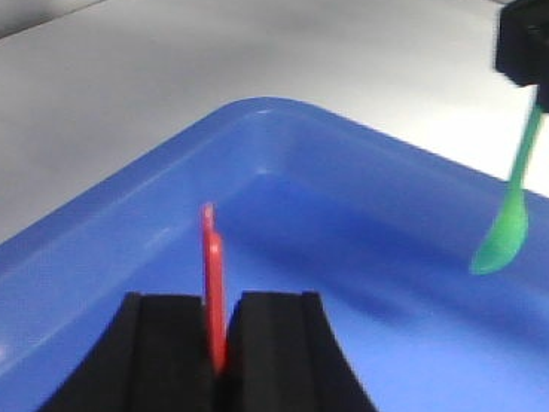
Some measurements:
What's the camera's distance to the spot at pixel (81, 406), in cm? 8.5
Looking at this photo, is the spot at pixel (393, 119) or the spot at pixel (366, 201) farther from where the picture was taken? spot at pixel (393, 119)
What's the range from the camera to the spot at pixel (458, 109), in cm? 42.6
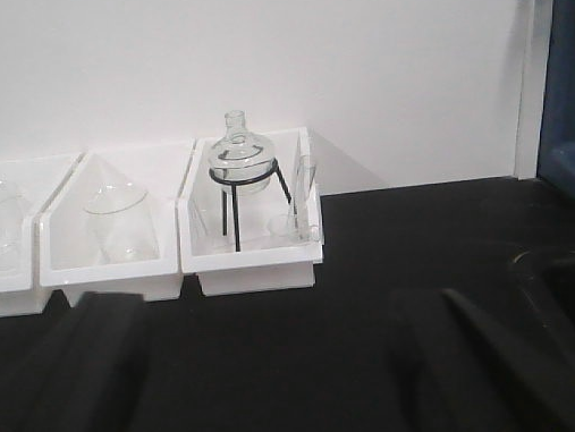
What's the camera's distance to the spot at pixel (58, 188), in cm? 67.8
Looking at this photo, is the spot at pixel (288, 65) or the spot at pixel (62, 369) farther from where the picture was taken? spot at pixel (288, 65)
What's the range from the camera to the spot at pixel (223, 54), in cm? 70.7
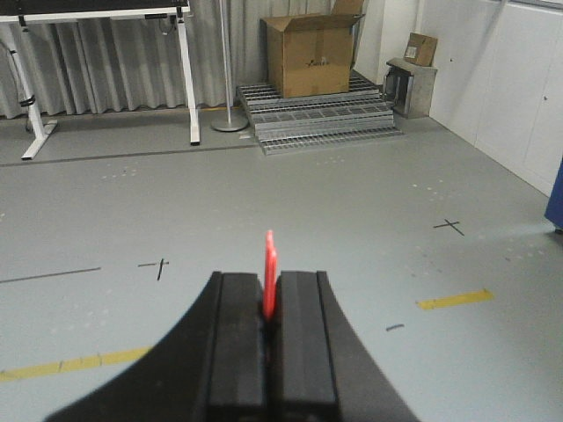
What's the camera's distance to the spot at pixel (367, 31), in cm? 341.7
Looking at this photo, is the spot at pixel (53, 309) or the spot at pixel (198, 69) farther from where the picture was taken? spot at pixel (198, 69)
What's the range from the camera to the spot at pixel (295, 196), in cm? 216.4
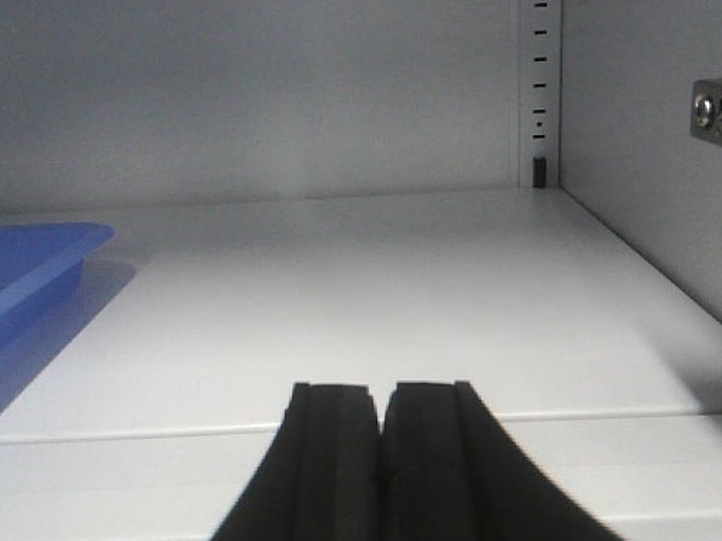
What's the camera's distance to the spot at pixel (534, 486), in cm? 8.3
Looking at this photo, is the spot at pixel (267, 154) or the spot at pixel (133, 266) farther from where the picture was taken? spot at pixel (267, 154)
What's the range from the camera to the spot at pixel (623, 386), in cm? 28.1
